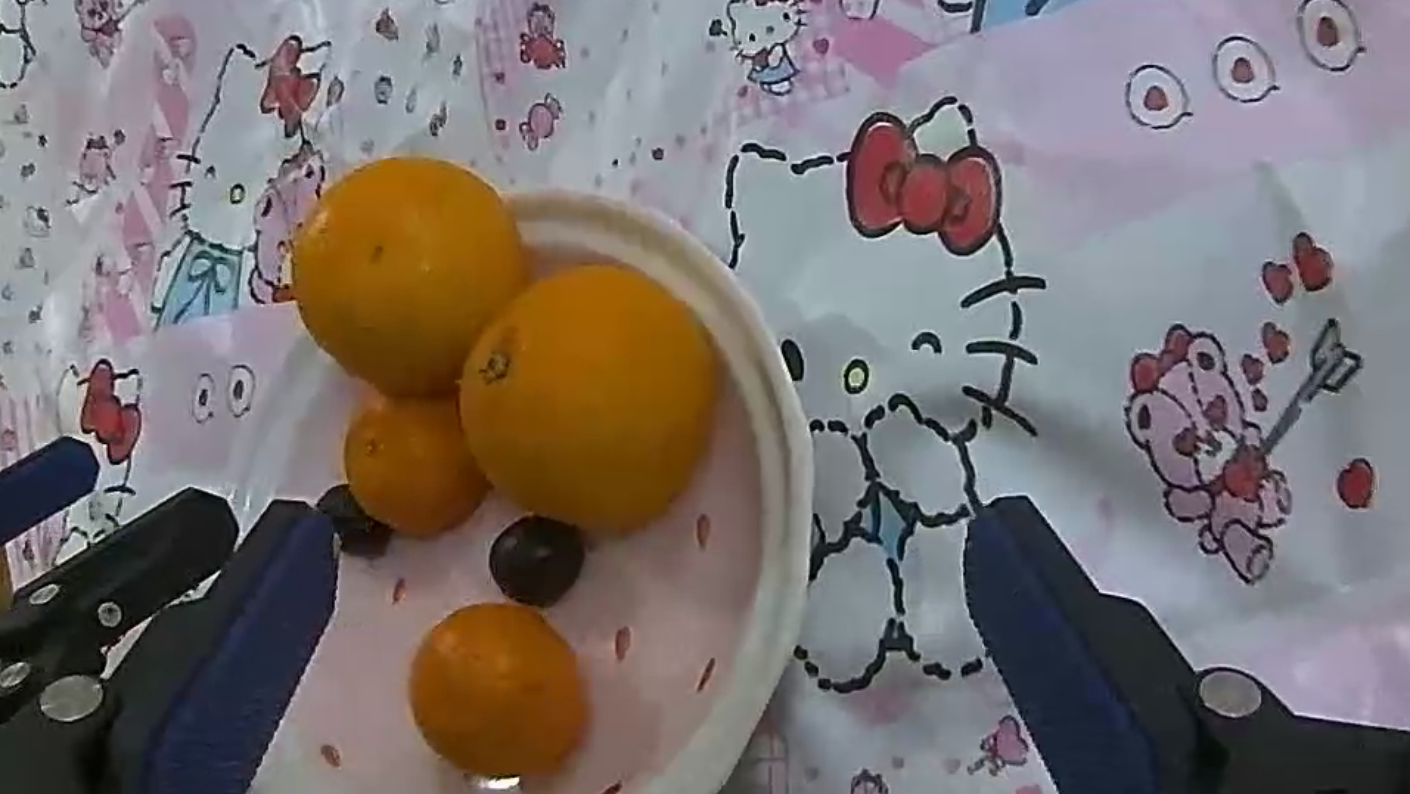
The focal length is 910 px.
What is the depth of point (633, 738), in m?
0.20
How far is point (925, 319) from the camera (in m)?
0.19
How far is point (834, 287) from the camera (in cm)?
21.0
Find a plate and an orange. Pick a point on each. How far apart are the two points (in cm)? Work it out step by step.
Plate: pixel (682, 614), depth ≈ 21.0 cm
Orange: pixel (410, 254), depth ≈ 22.2 cm
Gap in the image plane ≈ 11.0 cm
Depth gap = 22.2 - 21.0 = 1.2 cm
Total distance = sqrt(gap in the image plane^2 + depth gap^2) = sqrt(11.0^2 + 1.2^2) = 11.1 cm
